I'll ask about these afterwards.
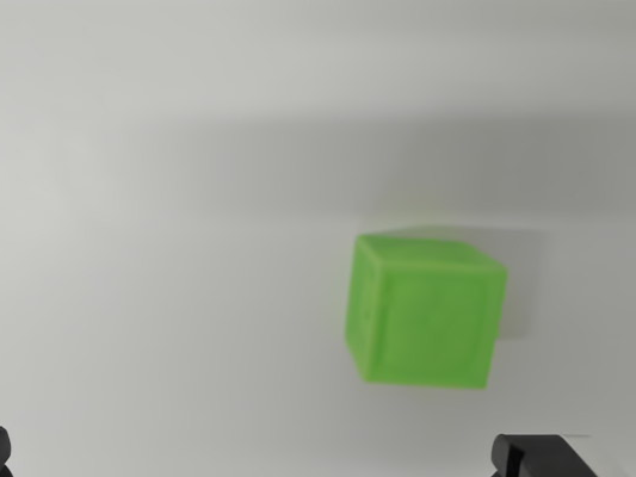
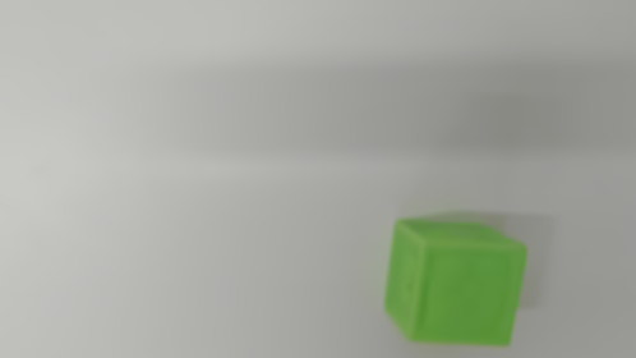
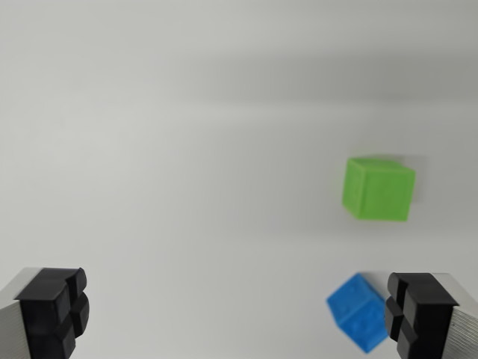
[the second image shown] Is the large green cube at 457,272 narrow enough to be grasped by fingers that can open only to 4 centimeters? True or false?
False
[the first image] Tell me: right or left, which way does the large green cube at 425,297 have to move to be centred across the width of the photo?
Left
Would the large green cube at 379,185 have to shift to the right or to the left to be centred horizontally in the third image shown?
Left
